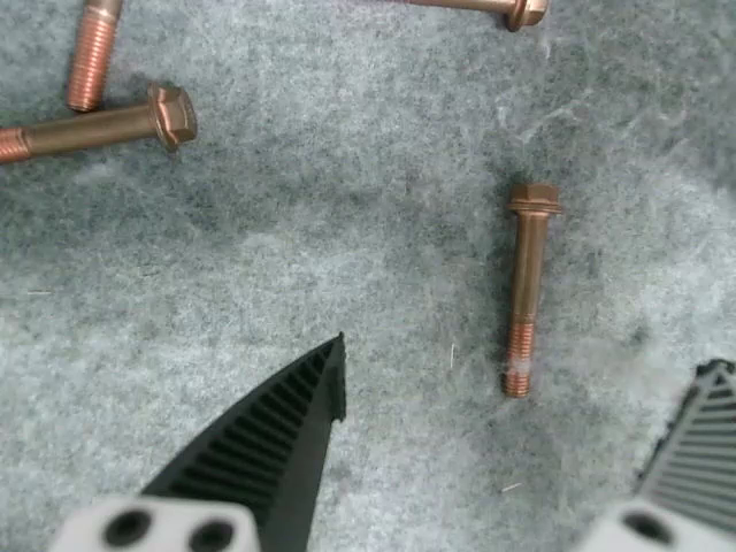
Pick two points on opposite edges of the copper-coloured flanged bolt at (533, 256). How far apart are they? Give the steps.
Real span ≈ 7.1 cm
Opposite edges: (530, 386), (535, 185)
Span in pixels = √((535 - 530)² + (386 - 185)²) = 201 px
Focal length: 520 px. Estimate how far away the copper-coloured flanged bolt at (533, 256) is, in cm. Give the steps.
Depth = focal length × real span / span in pixels = 520 × 7.1 / 201 = 18.4 cm
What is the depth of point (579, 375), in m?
0.193
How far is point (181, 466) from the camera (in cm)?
8.7
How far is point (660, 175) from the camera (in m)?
0.195
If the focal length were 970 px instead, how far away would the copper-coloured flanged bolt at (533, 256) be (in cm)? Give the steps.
Depth = focal length × real span / span in pixels = 970 × 7.1 / 201 = 34.3 cm
